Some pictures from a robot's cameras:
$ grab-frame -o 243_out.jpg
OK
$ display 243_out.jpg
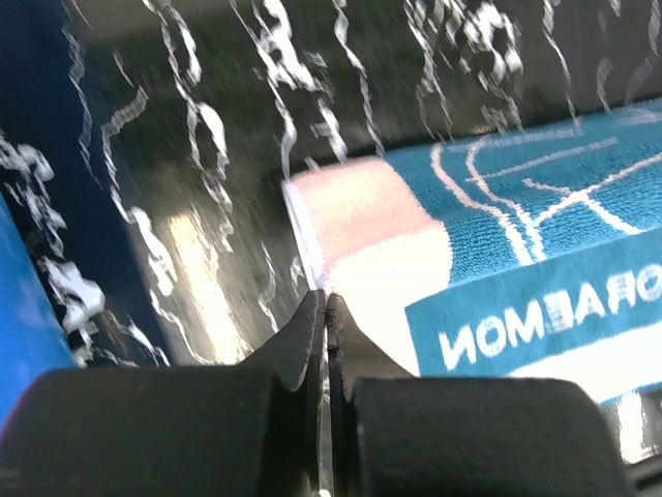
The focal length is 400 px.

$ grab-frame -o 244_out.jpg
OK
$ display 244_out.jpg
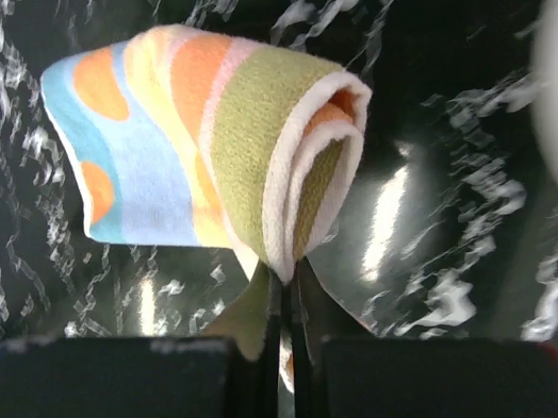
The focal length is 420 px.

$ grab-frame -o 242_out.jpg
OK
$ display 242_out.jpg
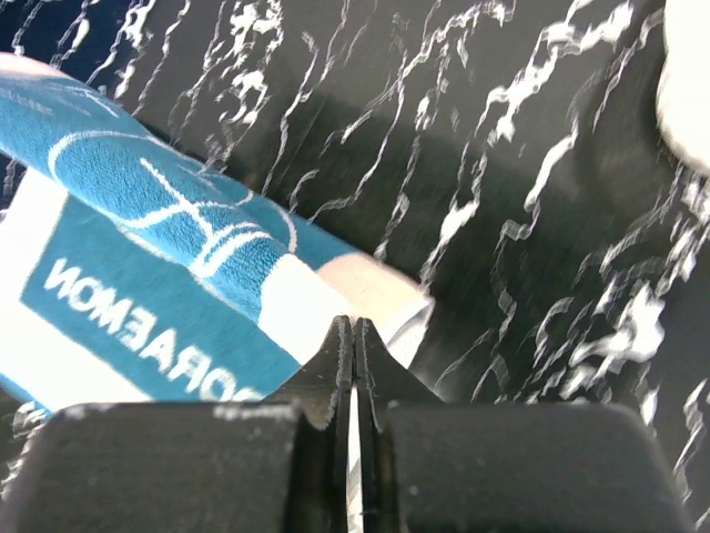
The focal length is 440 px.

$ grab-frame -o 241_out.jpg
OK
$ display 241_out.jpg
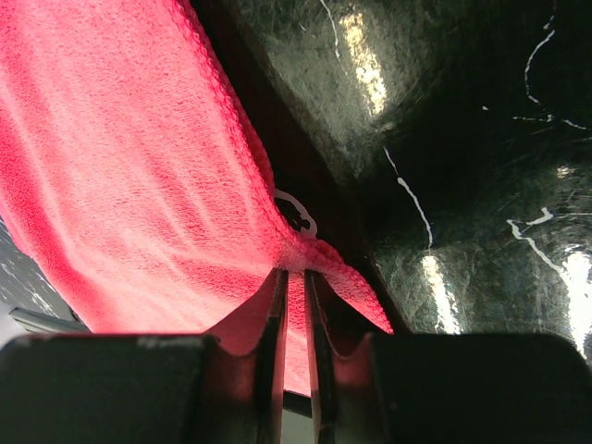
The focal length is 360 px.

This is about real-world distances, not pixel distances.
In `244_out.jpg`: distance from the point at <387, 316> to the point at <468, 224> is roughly 8.6 cm
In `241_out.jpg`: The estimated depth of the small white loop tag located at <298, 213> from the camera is 13.6 cm.
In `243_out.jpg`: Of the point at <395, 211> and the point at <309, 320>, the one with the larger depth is the point at <395, 211>.
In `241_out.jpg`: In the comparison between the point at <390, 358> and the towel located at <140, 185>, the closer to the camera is the point at <390, 358>.
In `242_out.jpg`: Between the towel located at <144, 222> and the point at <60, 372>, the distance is 23.6 cm.
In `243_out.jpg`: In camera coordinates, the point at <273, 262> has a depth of 26.1 cm.
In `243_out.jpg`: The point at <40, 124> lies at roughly 21.9 cm from the camera.
